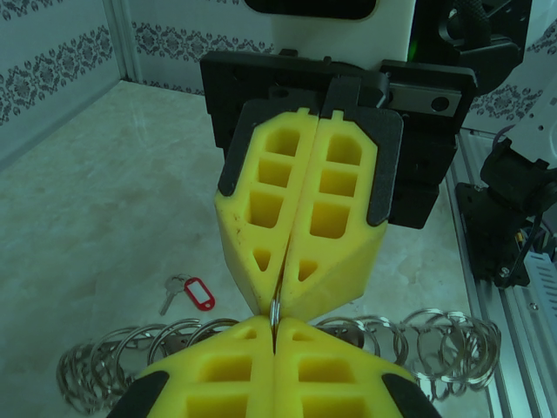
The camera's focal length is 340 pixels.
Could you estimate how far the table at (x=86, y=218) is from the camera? Looks like 18.8in.
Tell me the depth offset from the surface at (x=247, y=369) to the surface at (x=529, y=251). Roughly 16.9in farther from the camera.
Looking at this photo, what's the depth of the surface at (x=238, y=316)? The surface at (x=238, y=316) sits about 15.4in away.
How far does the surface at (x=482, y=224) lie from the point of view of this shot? Looks like 19.3in.
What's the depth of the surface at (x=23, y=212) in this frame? It's about 18.8in away.
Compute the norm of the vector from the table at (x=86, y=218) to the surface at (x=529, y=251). roughly 25.4in
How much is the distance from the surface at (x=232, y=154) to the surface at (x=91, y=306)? Roughly 14.2in in a straight line.
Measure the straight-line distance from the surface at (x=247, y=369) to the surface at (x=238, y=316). Close to 13.0in.
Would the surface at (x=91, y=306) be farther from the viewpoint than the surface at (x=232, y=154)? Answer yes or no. yes
